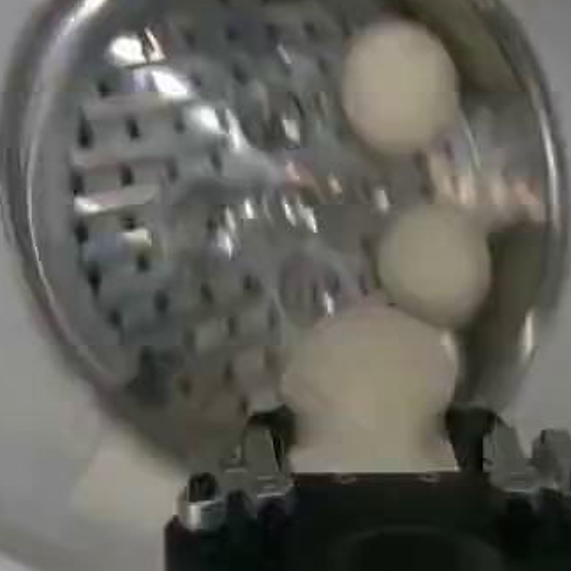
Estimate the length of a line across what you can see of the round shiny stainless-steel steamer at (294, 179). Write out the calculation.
Actual span ≈ 29.4 cm
Opposite edges: (11, 236), (553, 128)
Span in pixels = √((553 - 11)² + (236 - 128)²) = 553 px
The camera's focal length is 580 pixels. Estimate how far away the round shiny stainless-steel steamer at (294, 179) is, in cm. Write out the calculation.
Distance from the camera = focal length · actual span / span in pixels = 580 · 29.4 / 553 = 30.8 cm
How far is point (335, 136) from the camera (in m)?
0.35
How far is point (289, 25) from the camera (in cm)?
34.1
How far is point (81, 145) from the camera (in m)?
0.29
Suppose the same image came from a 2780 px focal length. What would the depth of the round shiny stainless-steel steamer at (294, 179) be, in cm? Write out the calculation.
Distance from the camera = focal length · actual span / span in pixels = 2780 · 29.4 / 553 = 147.8 cm
